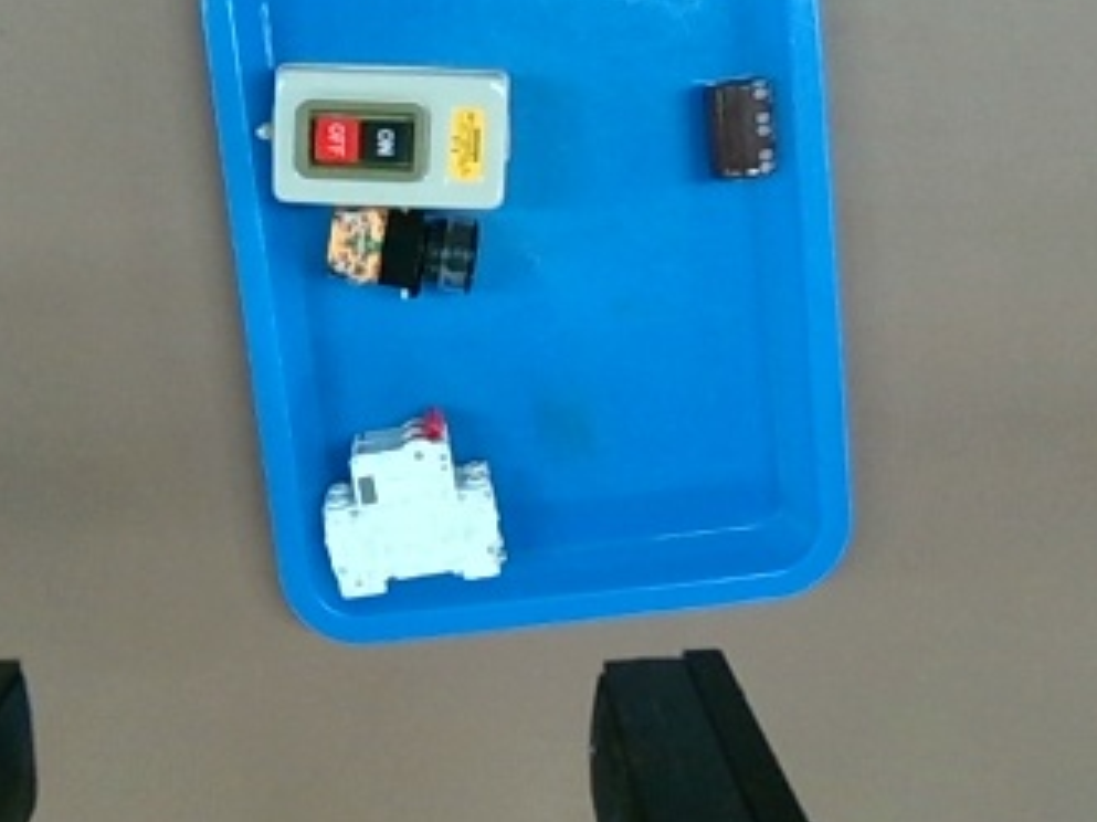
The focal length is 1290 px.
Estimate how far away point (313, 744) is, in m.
0.637
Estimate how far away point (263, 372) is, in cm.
57.5
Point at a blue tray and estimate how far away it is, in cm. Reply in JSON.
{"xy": [637, 356], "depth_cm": 60.2}
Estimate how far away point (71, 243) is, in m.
0.595
